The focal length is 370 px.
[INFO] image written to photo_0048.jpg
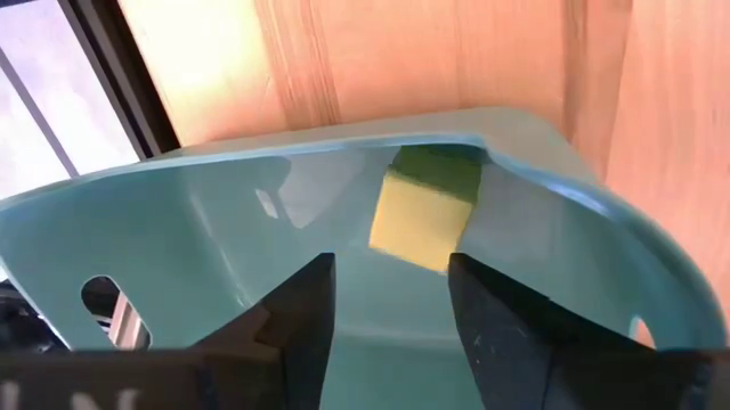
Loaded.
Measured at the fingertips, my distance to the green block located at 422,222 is 1.8 cm.
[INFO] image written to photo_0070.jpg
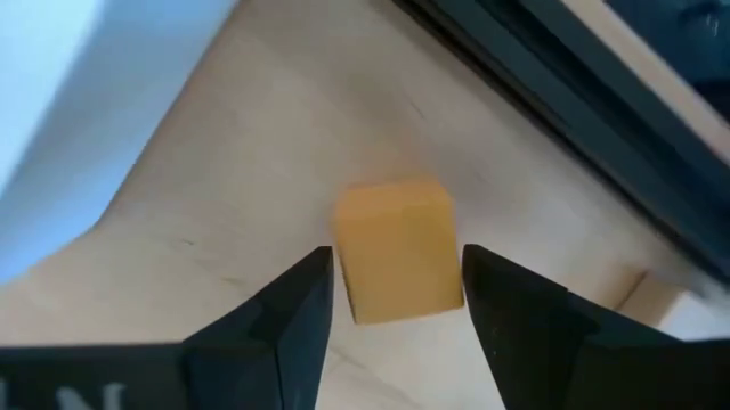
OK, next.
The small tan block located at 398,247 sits 1.4 cm from the gripper's fingertips.
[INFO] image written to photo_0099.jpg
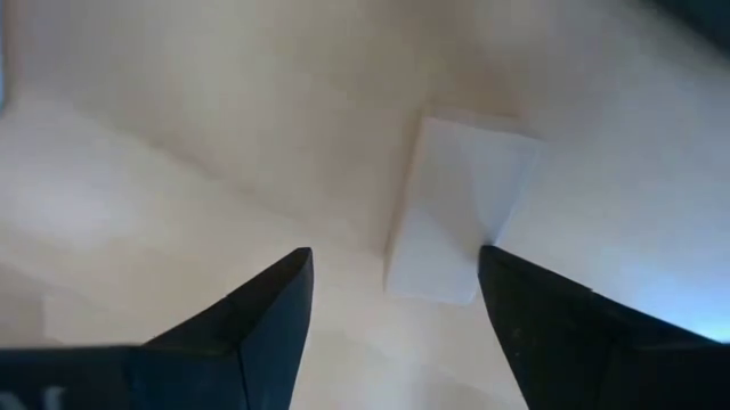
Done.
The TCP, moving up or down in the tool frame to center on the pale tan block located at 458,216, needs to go 1.0 cm up.
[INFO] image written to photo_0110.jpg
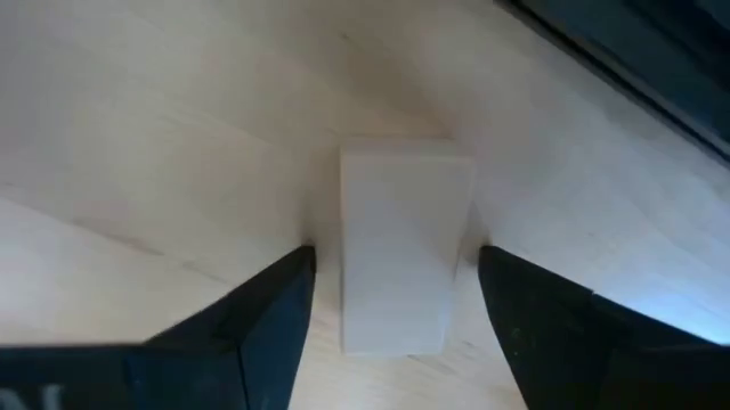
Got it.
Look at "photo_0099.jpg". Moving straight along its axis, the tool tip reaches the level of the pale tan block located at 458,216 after 1.6 cm.
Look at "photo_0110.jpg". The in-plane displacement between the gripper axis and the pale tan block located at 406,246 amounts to 0.1 cm to the right and 1.1 cm up.
